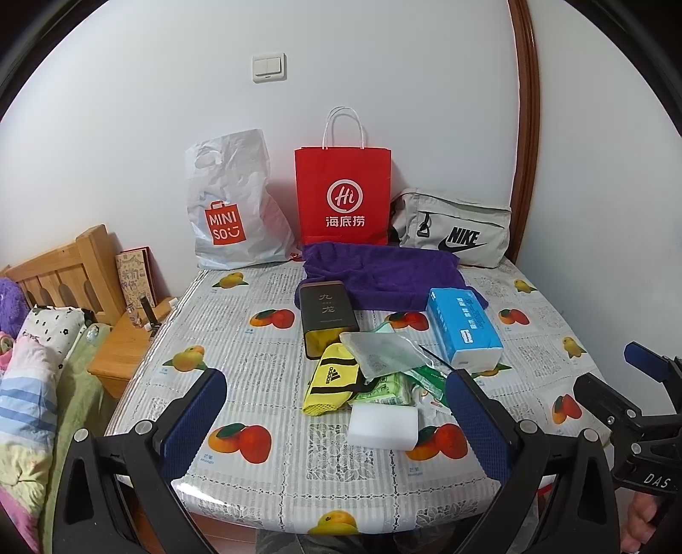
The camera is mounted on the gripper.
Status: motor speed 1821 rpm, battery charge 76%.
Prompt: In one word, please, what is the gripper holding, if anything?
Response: Nothing

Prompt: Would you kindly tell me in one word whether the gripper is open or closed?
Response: Open

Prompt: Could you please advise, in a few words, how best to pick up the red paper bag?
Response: Lift it by its white handles.

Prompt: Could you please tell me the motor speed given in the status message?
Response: The motor speed is 1821 rpm.

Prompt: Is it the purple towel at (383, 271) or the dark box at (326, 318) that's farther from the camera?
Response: the purple towel

